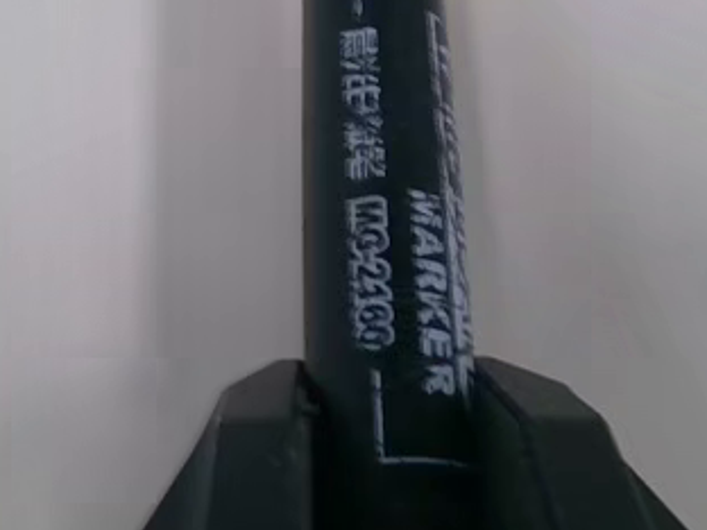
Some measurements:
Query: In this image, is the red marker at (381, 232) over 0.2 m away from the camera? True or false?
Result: False
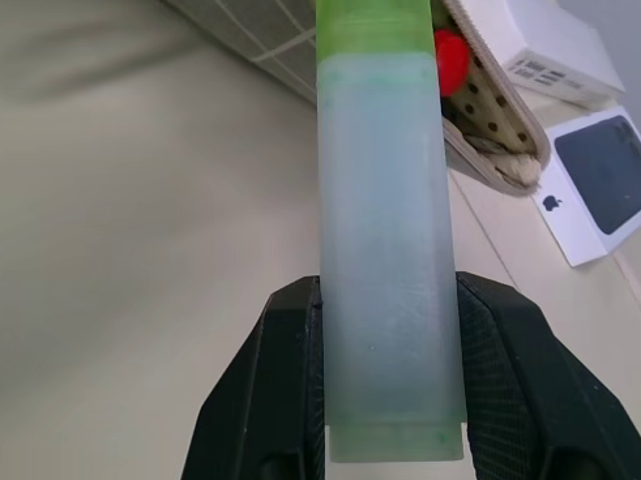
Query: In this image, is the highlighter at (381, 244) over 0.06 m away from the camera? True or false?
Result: True
